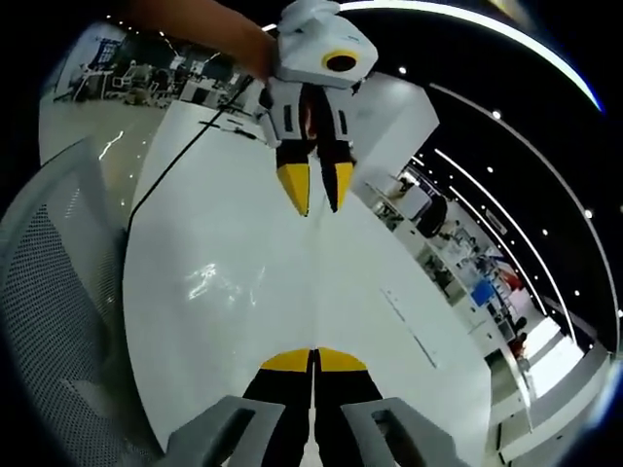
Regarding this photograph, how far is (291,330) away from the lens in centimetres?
29.6

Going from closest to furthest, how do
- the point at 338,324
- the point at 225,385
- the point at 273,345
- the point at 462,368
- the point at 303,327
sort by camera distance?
the point at 225,385 < the point at 273,345 < the point at 303,327 < the point at 338,324 < the point at 462,368

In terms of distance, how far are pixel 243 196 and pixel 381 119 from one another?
8.848ft

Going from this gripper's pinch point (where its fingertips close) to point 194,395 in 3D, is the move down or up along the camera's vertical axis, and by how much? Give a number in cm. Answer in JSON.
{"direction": "down", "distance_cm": 9.7}

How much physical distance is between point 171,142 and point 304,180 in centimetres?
58.9

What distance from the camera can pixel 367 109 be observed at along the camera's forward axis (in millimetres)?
2422

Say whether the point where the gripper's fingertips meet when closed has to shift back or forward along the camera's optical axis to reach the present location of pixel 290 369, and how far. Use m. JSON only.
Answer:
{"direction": "back", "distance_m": 0.047}

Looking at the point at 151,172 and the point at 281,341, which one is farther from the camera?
the point at 151,172

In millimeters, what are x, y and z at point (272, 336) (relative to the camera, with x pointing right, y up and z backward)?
(-56, -121, -269)

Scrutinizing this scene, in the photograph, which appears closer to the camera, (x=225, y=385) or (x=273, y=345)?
(x=225, y=385)

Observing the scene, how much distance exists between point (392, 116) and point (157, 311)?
9.915 ft

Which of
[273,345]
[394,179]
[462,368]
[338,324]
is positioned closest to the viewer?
[273,345]

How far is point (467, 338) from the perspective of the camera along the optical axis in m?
0.758

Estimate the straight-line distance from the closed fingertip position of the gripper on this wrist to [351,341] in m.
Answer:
0.255

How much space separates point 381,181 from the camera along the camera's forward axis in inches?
109.48

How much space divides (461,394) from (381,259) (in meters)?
0.577

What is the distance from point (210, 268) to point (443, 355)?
683 millimetres

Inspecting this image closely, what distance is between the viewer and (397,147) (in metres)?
2.513

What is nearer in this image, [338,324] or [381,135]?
[338,324]

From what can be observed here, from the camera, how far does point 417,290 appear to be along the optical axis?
739mm

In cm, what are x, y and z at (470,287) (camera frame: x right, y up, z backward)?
(190.4, -45.3, -192.9)

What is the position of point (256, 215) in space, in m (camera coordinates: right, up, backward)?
(-0.129, 0.080, -0.464)

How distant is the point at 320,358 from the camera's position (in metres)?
0.092

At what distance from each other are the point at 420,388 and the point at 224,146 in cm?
96.7

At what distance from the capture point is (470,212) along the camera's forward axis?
15.203 ft

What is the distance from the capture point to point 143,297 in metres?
0.187

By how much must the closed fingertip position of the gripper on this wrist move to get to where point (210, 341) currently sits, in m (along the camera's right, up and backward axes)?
(-0.133, -0.054, -0.083)
